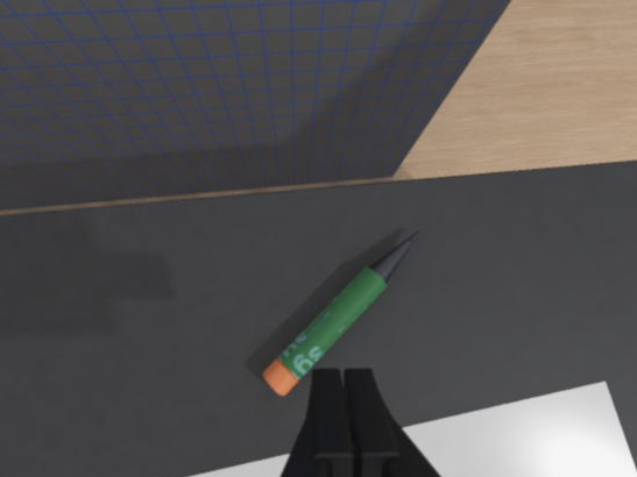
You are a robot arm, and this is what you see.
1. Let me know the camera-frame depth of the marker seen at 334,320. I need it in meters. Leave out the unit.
0.18
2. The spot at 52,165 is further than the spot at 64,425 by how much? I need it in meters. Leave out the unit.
0.50
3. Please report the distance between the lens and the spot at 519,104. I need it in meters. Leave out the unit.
1.02
